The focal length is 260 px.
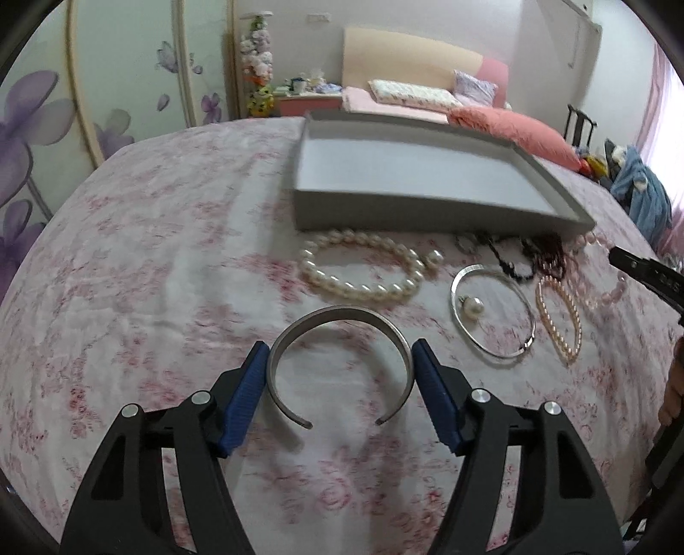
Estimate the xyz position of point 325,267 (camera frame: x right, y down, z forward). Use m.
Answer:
(-0.010, -0.007, 0.170)

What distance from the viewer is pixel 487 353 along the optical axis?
135 mm

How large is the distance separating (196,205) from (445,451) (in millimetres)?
260

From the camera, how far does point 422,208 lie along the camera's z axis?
0.18 meters

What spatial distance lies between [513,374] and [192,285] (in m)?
0.21

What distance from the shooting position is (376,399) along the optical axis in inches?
4.67

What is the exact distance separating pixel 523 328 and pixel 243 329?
178 mm

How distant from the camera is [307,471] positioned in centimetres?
9.4

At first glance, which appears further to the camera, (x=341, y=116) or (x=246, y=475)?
(x=341, y=116)

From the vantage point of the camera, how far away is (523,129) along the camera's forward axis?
3.061ft

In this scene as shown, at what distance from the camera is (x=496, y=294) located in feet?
0.54

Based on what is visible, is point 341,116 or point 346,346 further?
point 341,116

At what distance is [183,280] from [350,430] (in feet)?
0.45

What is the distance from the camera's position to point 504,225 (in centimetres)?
19.0

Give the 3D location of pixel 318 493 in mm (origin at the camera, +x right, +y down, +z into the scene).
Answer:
(-10, 95, 87)

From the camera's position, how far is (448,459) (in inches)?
3.86

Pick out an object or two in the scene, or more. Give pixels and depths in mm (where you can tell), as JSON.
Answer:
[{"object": "thin bangle", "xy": [492, 316]}, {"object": "flowered bedspread", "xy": [150, 265], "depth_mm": 162}, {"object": "silver cuff bracelet", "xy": [340, 329]}, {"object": "white pearl bracelet", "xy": [364, 269]}, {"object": "grey tray", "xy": [428, 214], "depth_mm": 181}]

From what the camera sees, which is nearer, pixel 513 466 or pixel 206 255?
pixel 513 466
